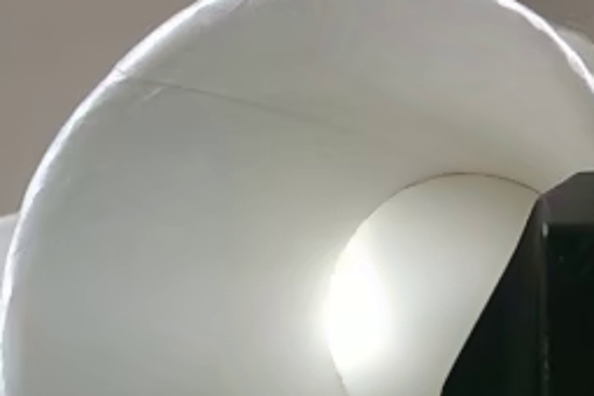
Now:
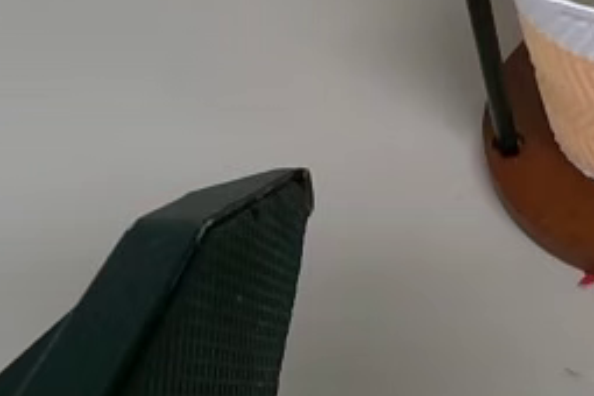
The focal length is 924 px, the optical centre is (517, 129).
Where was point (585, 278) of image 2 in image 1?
out of view
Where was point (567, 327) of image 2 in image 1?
out of view
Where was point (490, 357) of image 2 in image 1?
out of view
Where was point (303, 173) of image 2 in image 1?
on the gripper
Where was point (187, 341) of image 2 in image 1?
on the gripper
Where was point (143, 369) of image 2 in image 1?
on the gripper
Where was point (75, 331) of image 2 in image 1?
on the gripper
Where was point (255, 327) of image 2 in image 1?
on the gripper
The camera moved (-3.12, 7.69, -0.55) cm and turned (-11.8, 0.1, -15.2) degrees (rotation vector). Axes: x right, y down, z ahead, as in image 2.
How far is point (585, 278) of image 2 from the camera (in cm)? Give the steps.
Same point in image 1: out of view, so can't triangulate
Depth ≈ 26.7 cm
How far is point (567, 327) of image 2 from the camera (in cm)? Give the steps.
Same point in image 1: out of view, so can't triangulate
Depth ≈ 25.9 cm
